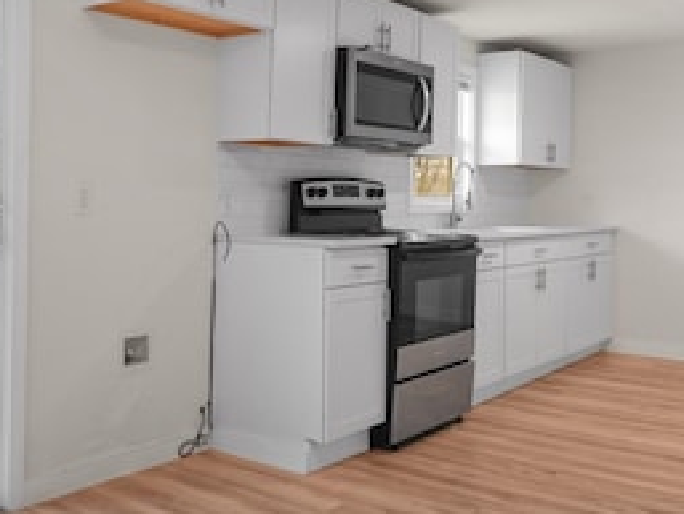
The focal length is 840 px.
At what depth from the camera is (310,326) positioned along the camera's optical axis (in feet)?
11.5

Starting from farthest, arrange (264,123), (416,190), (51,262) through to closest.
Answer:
1. (416,190)
2. (264,123)
3. (51,262)

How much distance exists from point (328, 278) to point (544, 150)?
316 centimetres

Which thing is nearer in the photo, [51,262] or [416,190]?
[51,262]

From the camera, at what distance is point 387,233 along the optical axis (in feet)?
15.1

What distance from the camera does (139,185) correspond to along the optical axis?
11.2 feet

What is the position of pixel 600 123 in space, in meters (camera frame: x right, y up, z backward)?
(1.87, 1.00, -6.46)

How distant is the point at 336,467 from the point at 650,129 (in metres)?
3.89

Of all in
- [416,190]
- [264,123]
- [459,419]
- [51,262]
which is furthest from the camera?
[416,190]

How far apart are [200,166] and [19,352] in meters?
1.19

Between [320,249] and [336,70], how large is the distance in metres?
0.99

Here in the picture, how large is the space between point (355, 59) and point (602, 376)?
9.32 ft

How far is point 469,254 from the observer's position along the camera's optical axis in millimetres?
4387

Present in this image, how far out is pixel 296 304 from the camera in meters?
3.56

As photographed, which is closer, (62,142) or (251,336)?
(62,142)

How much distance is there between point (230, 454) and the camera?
147 inches

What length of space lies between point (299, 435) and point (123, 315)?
34.7 inches

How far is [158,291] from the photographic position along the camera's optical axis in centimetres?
351

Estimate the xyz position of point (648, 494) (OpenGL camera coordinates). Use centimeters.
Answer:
(116, -91, -347)

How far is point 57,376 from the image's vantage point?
3.12 metres

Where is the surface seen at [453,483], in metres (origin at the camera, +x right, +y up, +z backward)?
(0.43, -0.90, -3.49)

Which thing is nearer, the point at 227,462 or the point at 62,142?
the point at 62,142

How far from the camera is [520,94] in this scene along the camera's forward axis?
578 centimetres
